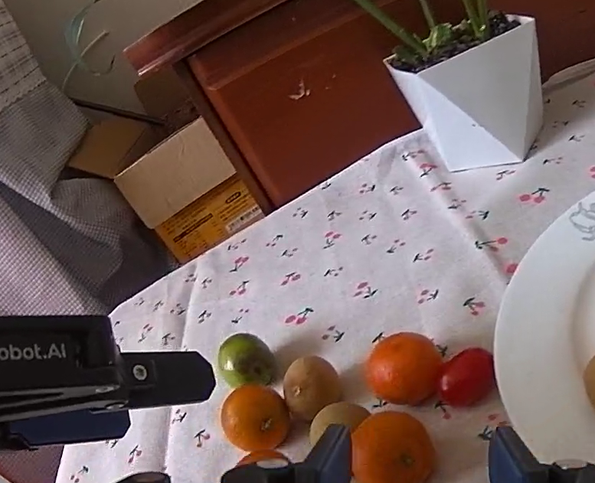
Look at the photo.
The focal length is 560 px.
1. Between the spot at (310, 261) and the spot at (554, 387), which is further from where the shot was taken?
spot at (310, 261)
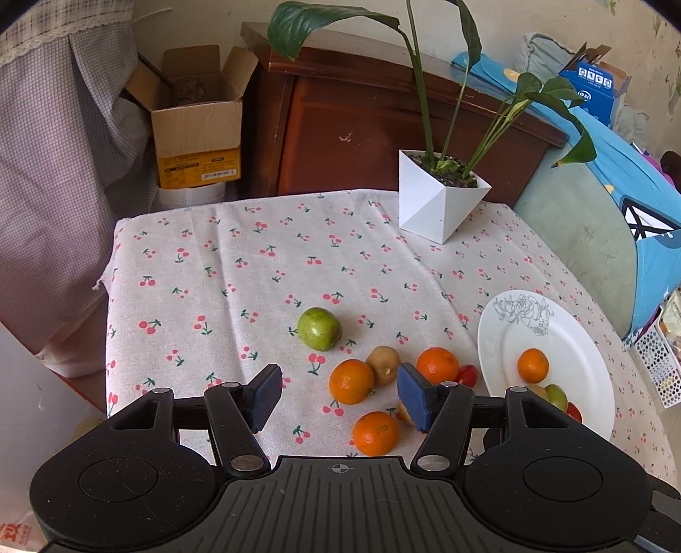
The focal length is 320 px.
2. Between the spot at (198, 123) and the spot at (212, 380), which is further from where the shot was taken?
spot at (198, 123)
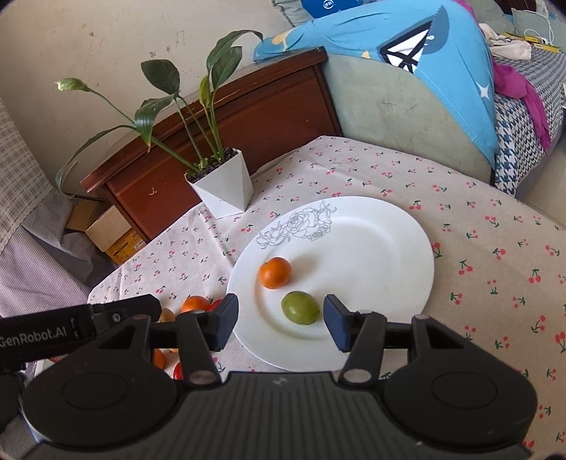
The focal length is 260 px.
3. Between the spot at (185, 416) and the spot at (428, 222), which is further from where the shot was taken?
spot at (428, 222)
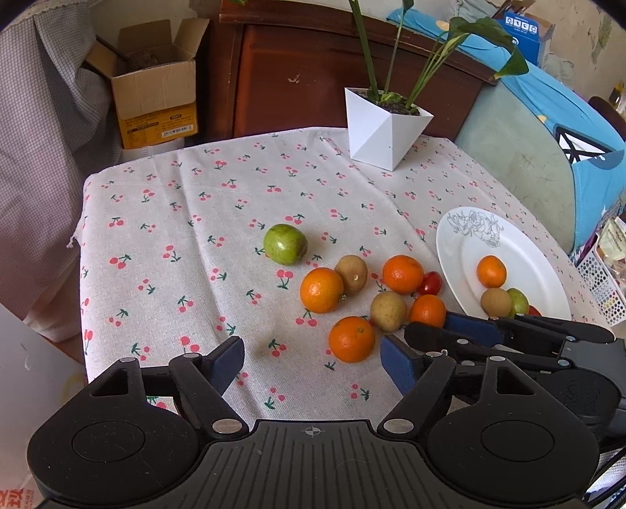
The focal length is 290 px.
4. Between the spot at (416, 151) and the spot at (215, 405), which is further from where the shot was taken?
spot at (416, 151)
